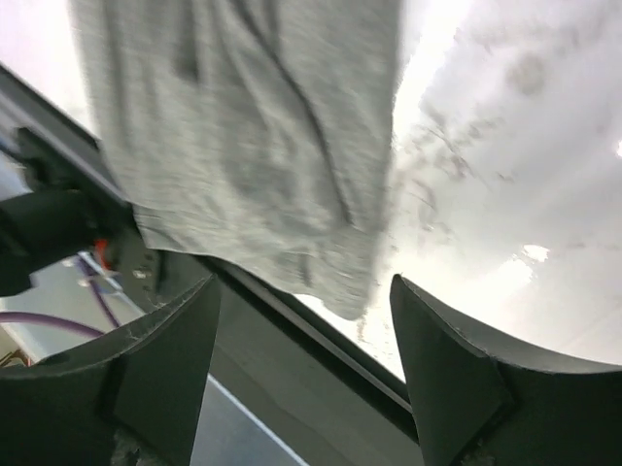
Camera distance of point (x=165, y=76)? 22.8cm
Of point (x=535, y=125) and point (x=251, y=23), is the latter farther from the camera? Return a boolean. true
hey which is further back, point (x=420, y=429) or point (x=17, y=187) point (x=17, y=187)
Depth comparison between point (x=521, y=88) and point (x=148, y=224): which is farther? point (x=148, y=224)
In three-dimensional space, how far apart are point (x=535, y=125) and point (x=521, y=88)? 1.4cm
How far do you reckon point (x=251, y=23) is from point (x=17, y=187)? 38.9cm
